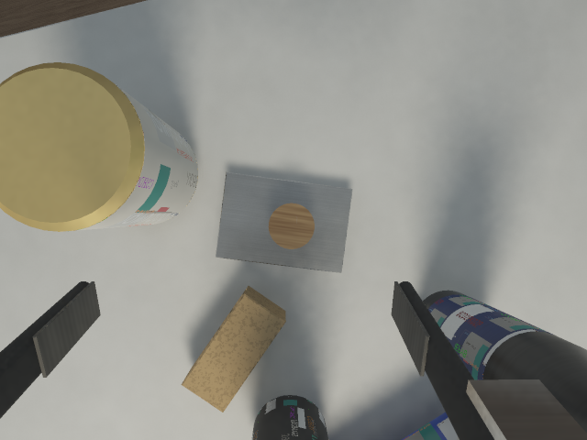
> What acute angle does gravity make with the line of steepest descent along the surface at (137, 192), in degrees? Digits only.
1
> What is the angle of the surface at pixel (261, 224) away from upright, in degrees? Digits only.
90
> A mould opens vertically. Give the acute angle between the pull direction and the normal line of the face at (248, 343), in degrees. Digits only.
0
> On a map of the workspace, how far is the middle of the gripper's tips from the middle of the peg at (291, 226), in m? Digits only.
0.03
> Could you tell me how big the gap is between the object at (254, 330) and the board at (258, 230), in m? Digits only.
0.02
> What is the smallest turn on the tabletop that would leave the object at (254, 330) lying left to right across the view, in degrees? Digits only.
55
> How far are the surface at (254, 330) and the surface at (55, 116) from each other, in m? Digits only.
0.16
